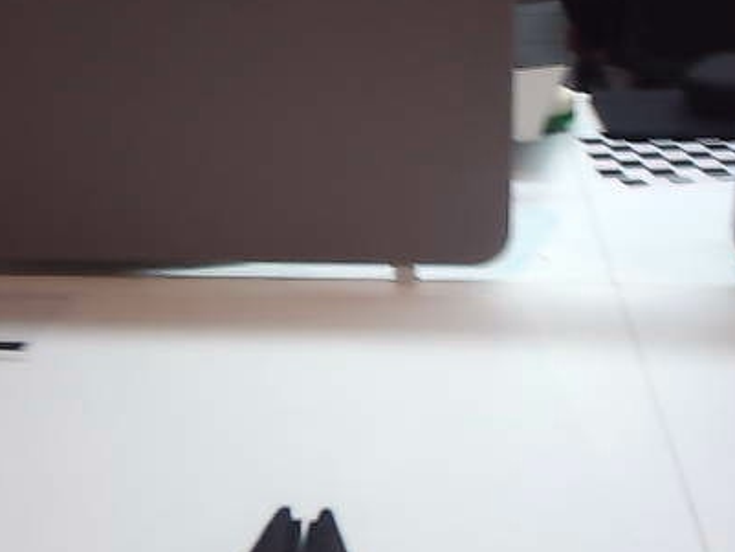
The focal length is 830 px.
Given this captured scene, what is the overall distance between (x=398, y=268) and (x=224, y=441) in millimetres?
272

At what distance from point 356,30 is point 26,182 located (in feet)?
1.145

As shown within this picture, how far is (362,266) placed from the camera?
84.5cm

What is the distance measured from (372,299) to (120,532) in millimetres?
325

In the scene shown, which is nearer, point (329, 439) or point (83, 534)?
point (83, 534)

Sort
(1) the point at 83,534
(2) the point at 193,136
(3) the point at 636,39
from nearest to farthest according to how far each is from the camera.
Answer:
(1) the point at 83,534, (2) the point at 193,136, (3) the point at 636,39

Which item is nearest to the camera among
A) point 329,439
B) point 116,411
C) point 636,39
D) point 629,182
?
point 329,439

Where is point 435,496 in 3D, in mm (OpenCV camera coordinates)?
(44, 141, 545)

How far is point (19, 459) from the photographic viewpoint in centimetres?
59.9

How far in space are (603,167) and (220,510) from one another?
0.733 m

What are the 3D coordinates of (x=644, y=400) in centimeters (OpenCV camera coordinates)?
(20.6, 9.2, 62.5)

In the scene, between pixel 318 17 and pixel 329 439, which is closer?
pixel 329 439

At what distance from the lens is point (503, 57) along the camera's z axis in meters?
0.677

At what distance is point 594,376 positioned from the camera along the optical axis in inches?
25.78

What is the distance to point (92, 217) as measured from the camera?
80.1 centimetres

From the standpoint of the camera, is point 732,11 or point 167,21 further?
point 732,11

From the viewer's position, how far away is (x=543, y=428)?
602 mm

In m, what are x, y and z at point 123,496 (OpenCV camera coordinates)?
(-0.159, 0.143, 0.561)

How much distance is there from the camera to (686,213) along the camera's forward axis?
933 millimetres

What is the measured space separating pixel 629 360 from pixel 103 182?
0.494 metres

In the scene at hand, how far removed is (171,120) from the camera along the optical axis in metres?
0.738

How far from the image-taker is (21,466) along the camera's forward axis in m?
0.591

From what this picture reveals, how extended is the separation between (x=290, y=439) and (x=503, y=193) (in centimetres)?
29.2
